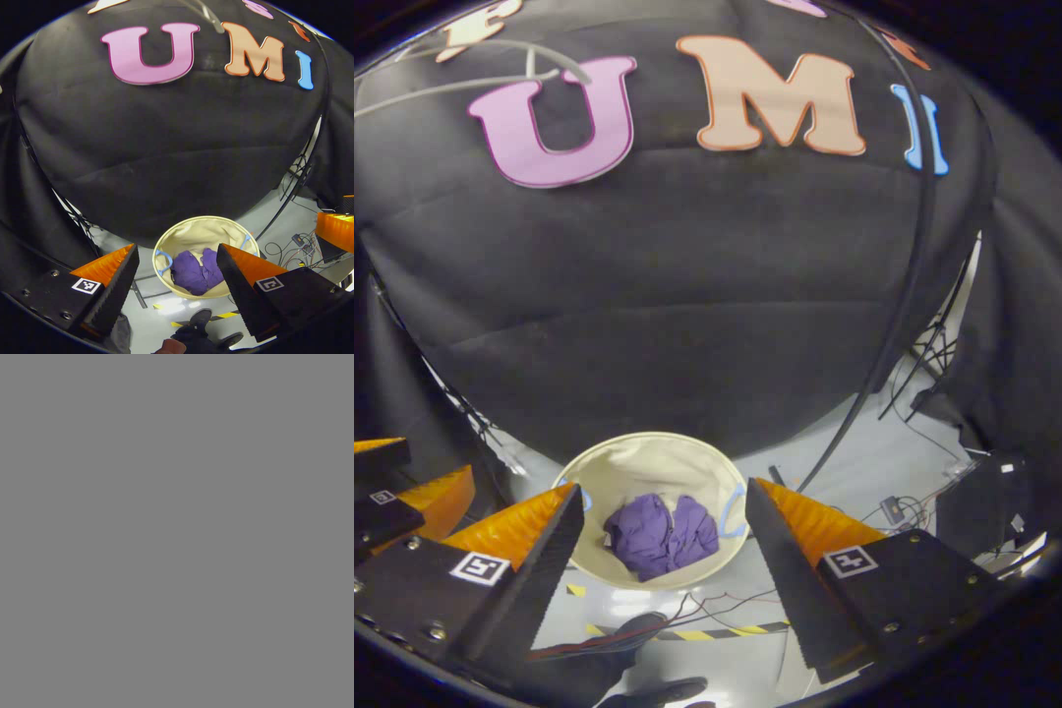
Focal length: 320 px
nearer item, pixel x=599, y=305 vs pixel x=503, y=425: pixel x=599, y=305
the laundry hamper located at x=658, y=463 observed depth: 70 centimetres
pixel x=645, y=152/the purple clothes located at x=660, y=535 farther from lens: the purple clothes located at x=660, y=535
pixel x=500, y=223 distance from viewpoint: 42 centimetres
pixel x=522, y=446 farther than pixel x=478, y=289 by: 60 centimetres
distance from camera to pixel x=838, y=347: 79 centimetres
